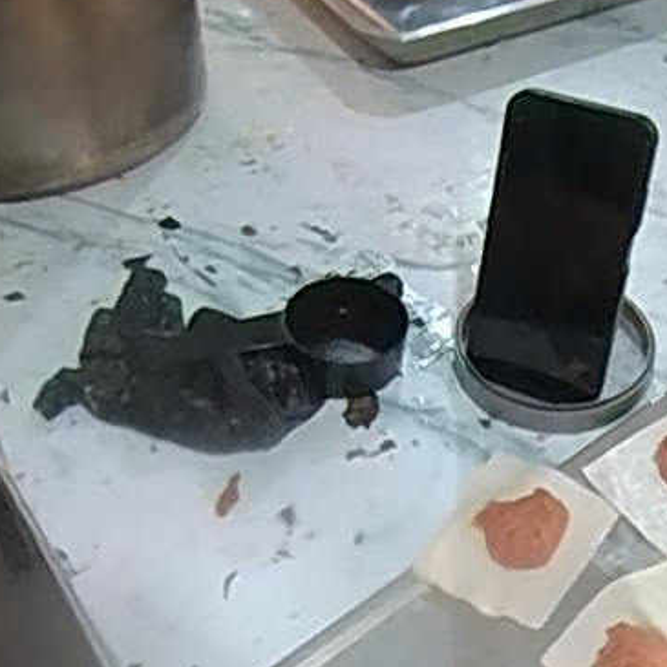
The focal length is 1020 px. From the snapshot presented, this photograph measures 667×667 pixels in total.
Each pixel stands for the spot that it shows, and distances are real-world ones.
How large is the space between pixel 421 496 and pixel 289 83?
1.510ft

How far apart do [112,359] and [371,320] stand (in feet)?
0.495

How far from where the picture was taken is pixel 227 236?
2.359 feet

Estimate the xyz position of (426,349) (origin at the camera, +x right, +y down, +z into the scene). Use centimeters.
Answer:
(5.6, 1.0, 61.7)

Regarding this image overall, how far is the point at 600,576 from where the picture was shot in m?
0.496

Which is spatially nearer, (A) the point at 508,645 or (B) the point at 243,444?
(A) the point at 508,645

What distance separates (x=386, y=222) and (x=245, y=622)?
1.040 feet

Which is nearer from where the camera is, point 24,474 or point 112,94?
point 24,474

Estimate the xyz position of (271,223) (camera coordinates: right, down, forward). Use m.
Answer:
(-0.044, -0.078, 0.729)

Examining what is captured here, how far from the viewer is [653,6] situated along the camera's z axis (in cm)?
95.3

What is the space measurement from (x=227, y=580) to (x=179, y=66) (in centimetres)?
42.2

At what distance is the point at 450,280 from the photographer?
0.670 metres

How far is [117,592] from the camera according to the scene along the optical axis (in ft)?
1.703

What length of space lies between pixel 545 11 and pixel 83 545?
63.9 centimetres

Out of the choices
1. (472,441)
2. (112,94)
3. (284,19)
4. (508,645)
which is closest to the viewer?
(508,645)

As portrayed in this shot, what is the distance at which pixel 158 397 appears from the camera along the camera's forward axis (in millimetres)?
598

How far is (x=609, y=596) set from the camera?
19.16 inches

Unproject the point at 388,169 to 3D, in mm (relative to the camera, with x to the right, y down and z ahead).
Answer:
(41, -123, 762)

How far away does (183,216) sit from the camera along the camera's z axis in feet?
2.426

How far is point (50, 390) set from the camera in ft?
2.008

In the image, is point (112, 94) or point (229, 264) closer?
point (229, 264)

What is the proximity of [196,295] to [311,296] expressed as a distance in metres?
0.100

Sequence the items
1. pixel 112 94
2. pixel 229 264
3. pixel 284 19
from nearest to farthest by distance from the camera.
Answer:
pixel 229 264 < pixel 112 94 < pixel 284 19
